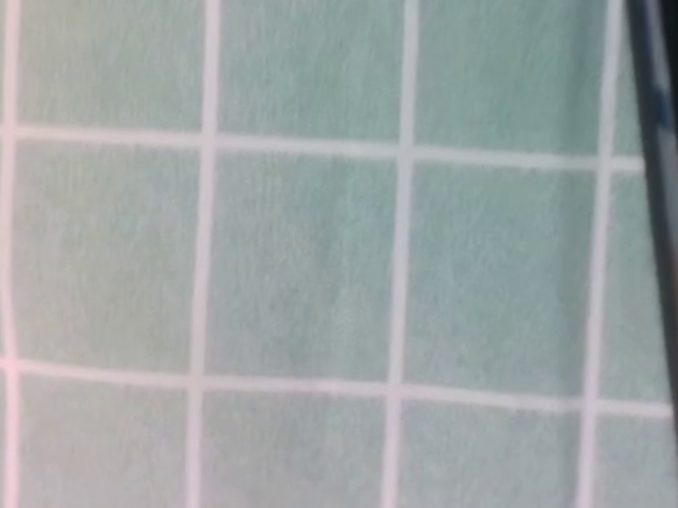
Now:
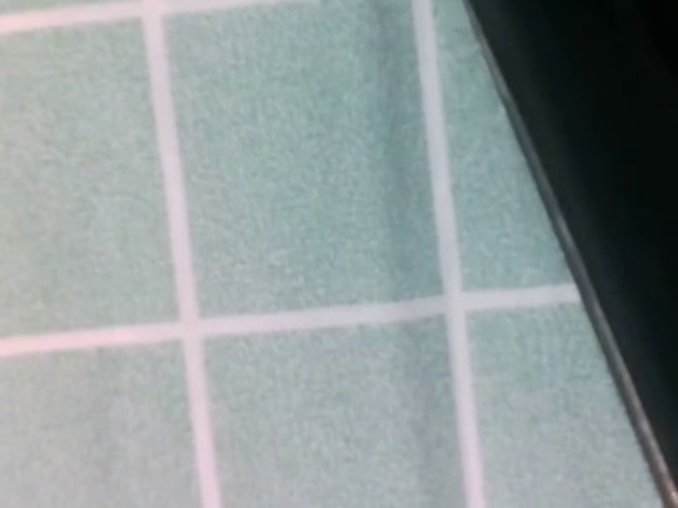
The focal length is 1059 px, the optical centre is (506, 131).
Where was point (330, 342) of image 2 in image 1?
[508, 177]
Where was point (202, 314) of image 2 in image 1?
[415, 142]
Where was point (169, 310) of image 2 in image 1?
[392, 136]
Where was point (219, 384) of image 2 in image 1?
[421, 196]
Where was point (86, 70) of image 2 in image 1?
out of view
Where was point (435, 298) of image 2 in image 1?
[590, 157]
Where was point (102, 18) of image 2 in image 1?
out of view
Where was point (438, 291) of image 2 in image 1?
[594, 153]
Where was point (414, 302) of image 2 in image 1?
[575, 157]
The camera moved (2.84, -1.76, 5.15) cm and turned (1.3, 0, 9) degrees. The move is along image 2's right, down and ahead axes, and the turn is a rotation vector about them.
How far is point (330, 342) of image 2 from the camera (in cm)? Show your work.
Same point in image 1: (508, 177)
Lens distortion: small
Corrected for the turn = (508, 177) rotated by (-1.3, 0, -9) degrees = (517, 200)
Parallax in x = 517 − 330 = 187 px
Pixels from centre = 517 − 506 = 11 px
Depth = (focal length × move right − pixels from centre × move ahead) / parallax = (1059 × 2.84 − 11 × 5.15) / 187 = (3007.56 − 56.65) / 187 = 2950.91 / 187 = 15.8 cm
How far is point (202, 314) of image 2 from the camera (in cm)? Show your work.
Same point in image 1: (415, 142)
Lens distortion: small
Corrected for the turn = (415, 142) rotated by (-1.3, 0, -9) degrees = (420, 180)
Parallax in x = 420 − 202 = 218 px
Pixels from centre = 420 − 506 = -86 px
Depth = (focal length × move right − pixels from centre × move ahead) / parallax = (1059 × 2.84 − (-86) × 5.15) / 218 = (3007.56 − (-442.9)) / 218 = 3450.46 / 218 = 15.8 cm
